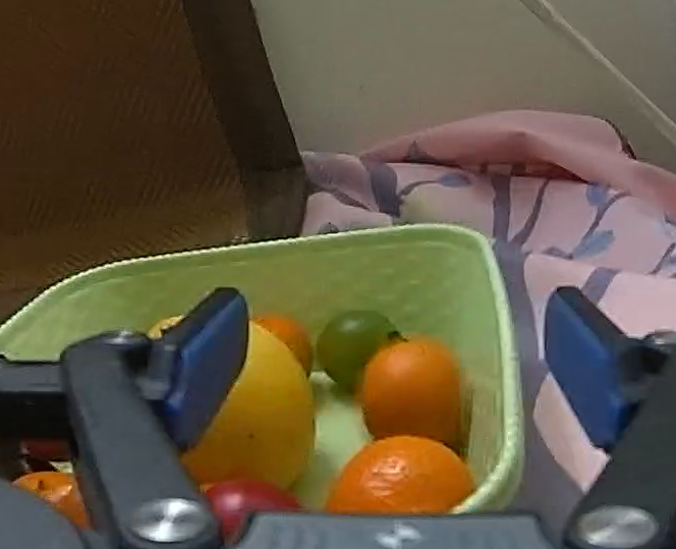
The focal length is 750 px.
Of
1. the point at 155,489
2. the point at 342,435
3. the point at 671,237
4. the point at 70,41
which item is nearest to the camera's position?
the point at 155,489

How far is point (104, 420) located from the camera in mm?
80

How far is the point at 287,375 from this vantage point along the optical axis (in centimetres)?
21.7

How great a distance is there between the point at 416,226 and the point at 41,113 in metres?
0.258

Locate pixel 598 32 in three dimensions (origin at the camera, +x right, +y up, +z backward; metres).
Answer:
(0.164, 0.149, -0.439)

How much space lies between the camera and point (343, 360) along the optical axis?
271 millimetres

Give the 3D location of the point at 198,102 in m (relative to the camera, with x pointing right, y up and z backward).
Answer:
(-0.081, 0.096, -0.422)

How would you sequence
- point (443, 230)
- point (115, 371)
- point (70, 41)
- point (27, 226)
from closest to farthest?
point (115, 371), point (443, 230), point (70, 41), point (27, 226)

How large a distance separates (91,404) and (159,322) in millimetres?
229

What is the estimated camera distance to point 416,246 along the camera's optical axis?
0.933 ft

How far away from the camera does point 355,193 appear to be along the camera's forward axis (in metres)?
0.430

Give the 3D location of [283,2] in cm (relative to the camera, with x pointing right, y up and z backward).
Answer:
(-3.3, 15.7, -42.3)

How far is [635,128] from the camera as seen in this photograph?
459 millimetres

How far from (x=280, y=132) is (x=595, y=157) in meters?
0.180

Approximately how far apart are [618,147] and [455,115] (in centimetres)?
10.1

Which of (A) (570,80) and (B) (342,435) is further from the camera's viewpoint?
(A) (570,80)

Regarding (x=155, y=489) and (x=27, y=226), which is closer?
(x=155, y=489)

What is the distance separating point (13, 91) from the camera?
0.415 m

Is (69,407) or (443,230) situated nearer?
(69,407)

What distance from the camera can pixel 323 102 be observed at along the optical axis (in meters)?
0.445

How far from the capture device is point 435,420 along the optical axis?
22.3 cm

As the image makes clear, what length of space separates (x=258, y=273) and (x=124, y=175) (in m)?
0.174

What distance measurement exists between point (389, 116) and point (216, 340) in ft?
1.158
